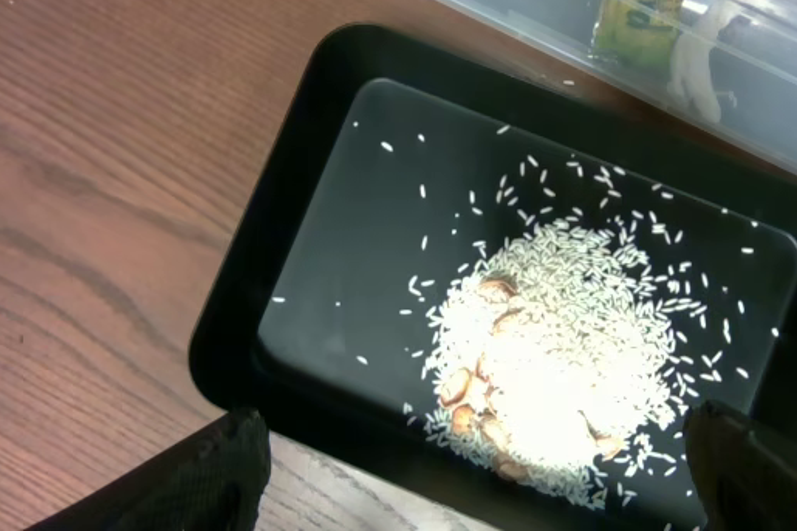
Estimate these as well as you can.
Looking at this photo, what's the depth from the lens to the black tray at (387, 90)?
26.7 cm
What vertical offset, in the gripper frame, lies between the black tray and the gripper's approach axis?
3.2 cm up
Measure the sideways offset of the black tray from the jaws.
4.5 cm left
